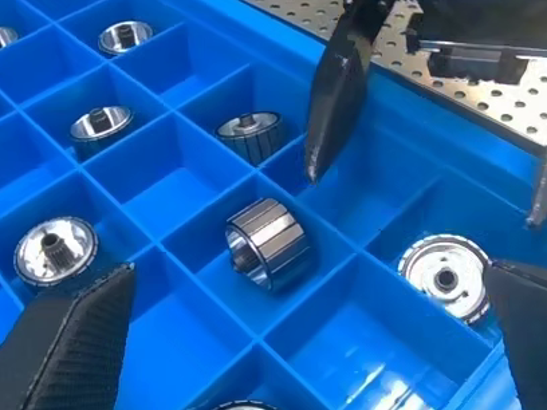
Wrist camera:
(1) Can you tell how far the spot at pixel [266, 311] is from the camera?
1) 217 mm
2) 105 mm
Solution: 1)
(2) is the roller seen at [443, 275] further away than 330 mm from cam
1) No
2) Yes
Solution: 1)
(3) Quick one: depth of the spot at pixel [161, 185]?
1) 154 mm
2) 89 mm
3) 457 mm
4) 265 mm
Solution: 4)
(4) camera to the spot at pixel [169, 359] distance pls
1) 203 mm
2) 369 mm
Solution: 1)
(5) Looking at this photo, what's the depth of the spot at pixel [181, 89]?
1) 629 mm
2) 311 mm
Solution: 2)
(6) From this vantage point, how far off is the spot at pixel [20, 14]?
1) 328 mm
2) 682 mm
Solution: 1)
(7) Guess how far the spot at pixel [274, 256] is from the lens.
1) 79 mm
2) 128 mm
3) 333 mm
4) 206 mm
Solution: 4)
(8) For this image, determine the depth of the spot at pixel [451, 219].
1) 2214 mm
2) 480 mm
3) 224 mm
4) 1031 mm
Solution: 3)
